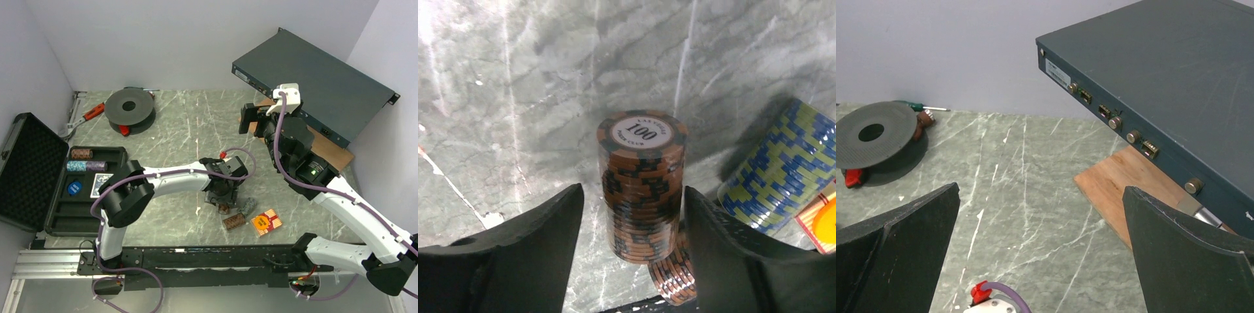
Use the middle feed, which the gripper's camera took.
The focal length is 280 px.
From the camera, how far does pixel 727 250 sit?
0.069 meters

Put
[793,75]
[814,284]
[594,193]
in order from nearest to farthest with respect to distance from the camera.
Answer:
[814,284]
[793,75]
[594,193]

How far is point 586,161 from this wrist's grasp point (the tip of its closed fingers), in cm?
3.0

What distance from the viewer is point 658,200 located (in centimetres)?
12.2

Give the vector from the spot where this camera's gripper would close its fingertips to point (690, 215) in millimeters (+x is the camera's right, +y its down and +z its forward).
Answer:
(25, 8, -26)

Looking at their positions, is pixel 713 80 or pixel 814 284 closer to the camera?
pixel 814 284

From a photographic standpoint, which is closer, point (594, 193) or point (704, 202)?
point (704, 202)

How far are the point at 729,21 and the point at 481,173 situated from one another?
0.142m

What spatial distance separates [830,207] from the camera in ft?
0.530

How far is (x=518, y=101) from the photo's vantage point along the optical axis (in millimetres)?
132

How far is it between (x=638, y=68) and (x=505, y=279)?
0.098 meters

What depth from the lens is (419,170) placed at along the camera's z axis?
147 millimetres

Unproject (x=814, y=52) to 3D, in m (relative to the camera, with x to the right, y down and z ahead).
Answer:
(0.092, -0.051, 0.132)

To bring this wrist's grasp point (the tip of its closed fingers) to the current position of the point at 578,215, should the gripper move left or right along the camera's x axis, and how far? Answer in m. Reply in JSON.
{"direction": "left", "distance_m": 0.027}

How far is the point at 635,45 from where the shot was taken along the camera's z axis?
0.123 meters

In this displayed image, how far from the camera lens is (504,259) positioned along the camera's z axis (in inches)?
2.62

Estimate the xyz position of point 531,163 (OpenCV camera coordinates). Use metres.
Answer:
(-0.050, 0.004, 0.151)

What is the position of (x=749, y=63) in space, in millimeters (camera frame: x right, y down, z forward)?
(59, -45, 132)

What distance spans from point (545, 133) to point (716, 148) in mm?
93

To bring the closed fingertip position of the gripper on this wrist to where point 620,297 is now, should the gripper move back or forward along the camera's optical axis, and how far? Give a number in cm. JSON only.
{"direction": "forward", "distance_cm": 8.4}

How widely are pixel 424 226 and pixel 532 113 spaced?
10.0 centimetres

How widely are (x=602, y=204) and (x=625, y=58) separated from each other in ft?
0.291

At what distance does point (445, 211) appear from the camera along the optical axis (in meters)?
0.163

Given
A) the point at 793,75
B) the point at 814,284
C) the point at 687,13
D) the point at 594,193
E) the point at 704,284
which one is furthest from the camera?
the point at 594,193

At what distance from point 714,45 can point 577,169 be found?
0.094 metres

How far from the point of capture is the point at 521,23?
0.114 metres
